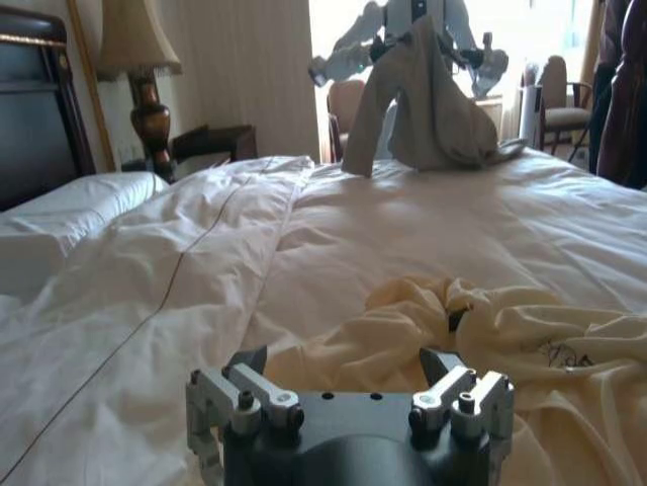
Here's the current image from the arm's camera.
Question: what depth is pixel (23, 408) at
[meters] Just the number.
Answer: 0.409

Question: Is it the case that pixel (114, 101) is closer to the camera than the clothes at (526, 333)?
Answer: No.

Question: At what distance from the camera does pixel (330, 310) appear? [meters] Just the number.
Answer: 0.622

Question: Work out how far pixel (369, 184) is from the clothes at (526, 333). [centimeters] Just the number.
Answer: 83.7

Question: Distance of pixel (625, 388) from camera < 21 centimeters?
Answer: No.

